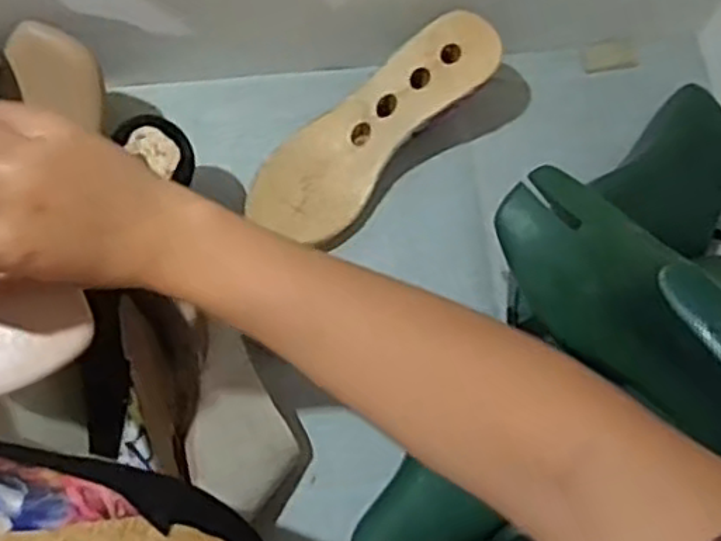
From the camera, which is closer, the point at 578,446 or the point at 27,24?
the point at 578,446

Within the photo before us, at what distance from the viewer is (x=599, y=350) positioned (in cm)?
49.6

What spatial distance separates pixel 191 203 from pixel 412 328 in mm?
116

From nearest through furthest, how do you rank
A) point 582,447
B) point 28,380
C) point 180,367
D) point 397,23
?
point 582,447 < point 28,380 < point 180,367 < point 397,23

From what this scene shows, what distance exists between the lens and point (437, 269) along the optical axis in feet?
2.093

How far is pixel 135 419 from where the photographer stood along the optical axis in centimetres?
48.3

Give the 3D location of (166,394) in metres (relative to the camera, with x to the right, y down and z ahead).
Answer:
(-0.127, 0.080, 0.538)

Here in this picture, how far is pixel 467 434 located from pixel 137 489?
13.4cm

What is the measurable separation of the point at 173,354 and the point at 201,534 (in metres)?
0.233

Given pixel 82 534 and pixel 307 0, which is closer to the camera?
pixel 82 534

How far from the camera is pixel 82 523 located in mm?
317

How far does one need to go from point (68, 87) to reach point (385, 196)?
0.251m

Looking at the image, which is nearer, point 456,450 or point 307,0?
point 456,450

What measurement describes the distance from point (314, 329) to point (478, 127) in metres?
0.375

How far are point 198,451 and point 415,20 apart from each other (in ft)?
1.162

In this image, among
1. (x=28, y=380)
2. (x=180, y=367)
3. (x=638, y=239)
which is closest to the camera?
(x=28, y=380)

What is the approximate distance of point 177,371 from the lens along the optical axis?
1.813 ft

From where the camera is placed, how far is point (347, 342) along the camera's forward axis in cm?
35.7

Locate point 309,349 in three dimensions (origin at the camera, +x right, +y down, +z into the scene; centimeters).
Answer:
(-2.3, 3.4, 36.4)

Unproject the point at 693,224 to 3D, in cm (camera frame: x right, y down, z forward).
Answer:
(24.1, -3.5, 61.9)

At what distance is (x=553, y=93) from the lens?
0.690 meters

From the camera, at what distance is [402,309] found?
0.351 metres

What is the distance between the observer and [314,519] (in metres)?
0.579
